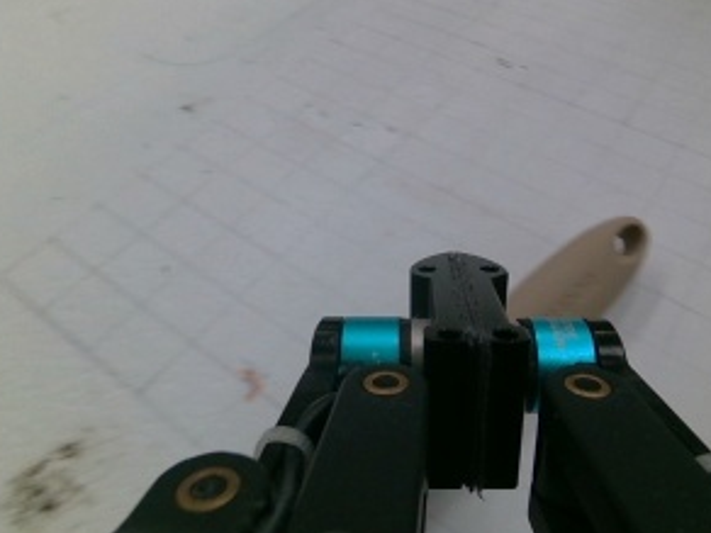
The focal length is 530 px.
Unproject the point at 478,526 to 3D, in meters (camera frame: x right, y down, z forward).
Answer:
(0.030, 0.064, 0.126)

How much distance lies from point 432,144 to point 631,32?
0.141 metres

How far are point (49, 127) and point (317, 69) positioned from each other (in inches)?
4.60

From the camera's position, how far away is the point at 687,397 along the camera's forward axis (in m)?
0.142

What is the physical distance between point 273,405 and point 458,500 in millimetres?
56

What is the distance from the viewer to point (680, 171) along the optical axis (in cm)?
19.8

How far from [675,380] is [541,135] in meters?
0.114

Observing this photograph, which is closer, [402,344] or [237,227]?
[402,344]

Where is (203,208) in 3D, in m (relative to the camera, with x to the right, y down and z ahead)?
(-0.055, -0.021, 0.199)

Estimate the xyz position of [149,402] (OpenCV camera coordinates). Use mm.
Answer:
(-57, 38, 152)

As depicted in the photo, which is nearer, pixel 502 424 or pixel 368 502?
pixel 368 502

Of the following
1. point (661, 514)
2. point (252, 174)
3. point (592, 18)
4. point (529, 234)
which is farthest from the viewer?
point (592, 18)

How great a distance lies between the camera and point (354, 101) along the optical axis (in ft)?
0.772

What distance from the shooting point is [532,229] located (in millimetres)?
184

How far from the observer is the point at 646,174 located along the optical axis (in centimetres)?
19.8

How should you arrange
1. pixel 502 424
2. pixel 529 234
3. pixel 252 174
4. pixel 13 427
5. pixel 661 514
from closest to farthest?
1. pixel 661 514
2. pixel 502 424
3. pixel 13 427
4. pixel 529 234
5. pixel 252 174

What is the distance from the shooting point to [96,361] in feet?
0.531

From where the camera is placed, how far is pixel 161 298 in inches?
6.88

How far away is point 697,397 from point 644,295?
0.036 meters

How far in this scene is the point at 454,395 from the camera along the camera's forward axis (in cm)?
7.6

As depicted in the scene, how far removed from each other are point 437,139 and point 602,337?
0.154 m

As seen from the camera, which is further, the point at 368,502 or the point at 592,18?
the point at 592,18

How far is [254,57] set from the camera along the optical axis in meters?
0.260
